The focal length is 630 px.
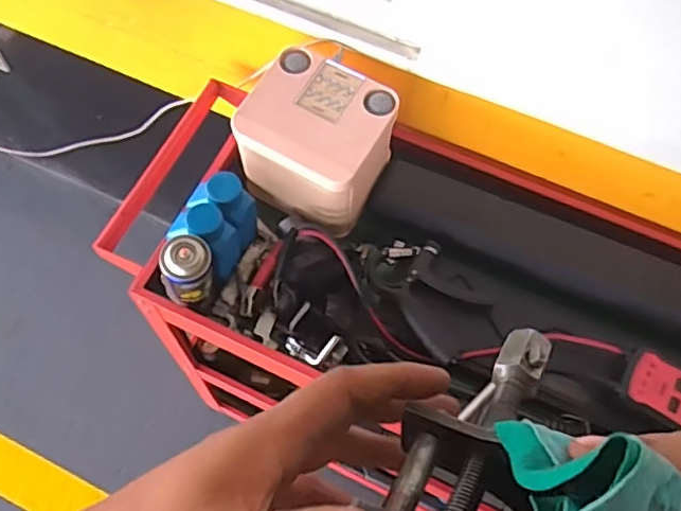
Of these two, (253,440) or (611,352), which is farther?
(611,352)

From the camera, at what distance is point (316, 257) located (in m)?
0.713

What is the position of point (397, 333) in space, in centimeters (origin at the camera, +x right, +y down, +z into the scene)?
(6.8, 9.3, 75.9)

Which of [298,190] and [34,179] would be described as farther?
[34,179]

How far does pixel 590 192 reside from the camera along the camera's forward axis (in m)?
0.768

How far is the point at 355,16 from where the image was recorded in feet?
2.365

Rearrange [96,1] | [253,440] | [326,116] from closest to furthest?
1. [253,440]
2. [326,116]
3. [96,1]

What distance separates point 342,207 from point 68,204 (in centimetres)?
102.2

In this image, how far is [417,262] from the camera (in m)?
0.752

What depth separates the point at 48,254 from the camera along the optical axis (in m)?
1.481

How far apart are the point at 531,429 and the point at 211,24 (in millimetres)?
826

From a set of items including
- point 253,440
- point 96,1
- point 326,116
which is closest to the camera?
point 253,440

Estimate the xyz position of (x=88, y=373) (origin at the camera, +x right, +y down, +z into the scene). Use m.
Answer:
(-0.571, 0.268, 1.411)

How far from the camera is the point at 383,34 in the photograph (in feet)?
2.371

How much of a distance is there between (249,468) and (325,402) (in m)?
0.040

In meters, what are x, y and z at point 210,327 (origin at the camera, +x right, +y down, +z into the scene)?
(-0.149, 0.082, 0.719)

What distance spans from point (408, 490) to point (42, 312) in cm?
139.3

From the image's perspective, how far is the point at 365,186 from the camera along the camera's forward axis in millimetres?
760

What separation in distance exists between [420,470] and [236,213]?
1.564 ft

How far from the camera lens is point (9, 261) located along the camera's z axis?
1490 mm

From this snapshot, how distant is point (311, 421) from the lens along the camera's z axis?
0.255 m

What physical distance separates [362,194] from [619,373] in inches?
13.61

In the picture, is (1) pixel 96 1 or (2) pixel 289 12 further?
(1) pixel 96 1
